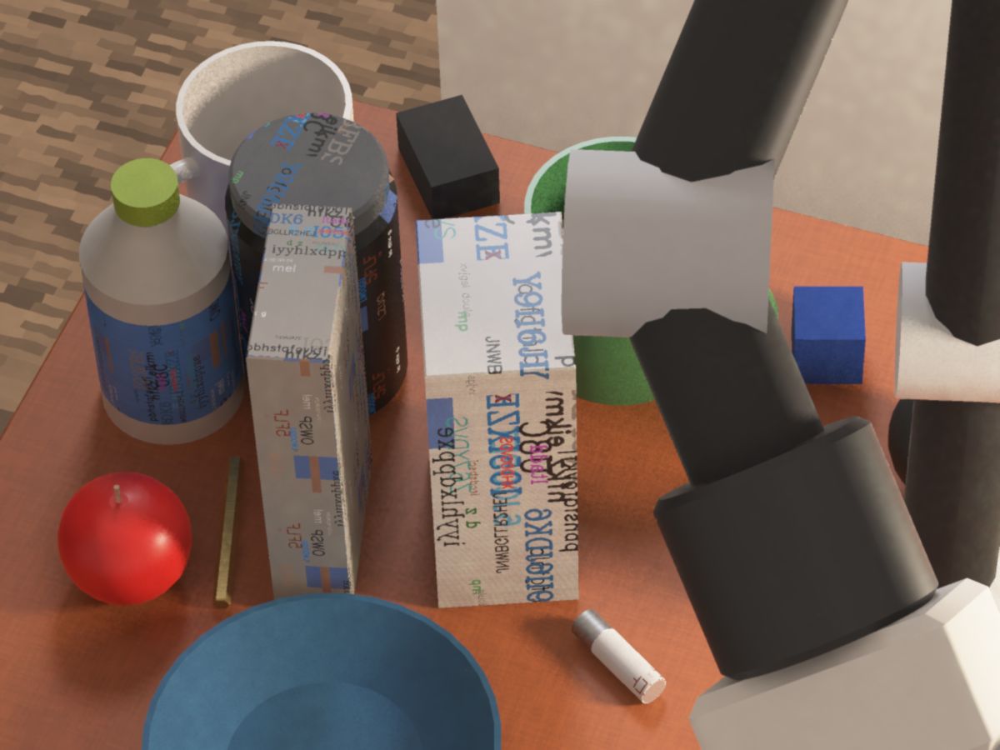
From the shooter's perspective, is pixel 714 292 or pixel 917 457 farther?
pixel 917 457

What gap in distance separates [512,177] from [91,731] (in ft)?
1.249

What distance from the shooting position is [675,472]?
5.827ft

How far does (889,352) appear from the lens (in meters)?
1.819

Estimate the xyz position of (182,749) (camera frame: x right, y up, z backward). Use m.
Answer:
(-0.140, -0.165, -1.666)

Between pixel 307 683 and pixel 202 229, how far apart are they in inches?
8.34

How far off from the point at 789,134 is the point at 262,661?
0.614 meters

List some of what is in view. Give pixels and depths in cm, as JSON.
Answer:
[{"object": "battery", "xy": [618, 656], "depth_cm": 169.3}, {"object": "box", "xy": [310, 400], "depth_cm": 161.0}]

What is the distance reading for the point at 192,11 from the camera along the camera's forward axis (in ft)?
9.946

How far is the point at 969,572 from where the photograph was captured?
166.2 centimetres

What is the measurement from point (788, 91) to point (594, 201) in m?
0.069

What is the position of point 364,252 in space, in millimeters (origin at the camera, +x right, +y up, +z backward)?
(-61, 55, -1707)

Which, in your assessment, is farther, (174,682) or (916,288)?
(174,682)

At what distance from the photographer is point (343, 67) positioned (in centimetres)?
298.8

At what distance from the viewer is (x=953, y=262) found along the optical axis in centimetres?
151.1

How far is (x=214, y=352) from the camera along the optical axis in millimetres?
1758

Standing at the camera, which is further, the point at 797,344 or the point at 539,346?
the point at 797,344

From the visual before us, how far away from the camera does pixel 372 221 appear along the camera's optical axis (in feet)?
5.590
